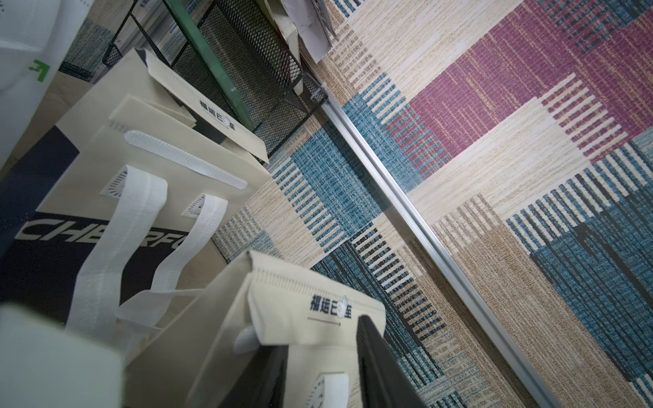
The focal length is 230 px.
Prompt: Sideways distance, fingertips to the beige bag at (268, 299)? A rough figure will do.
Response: It comes to 18 mm to the left.

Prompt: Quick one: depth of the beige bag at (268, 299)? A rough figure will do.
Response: Approximately 73 mm.

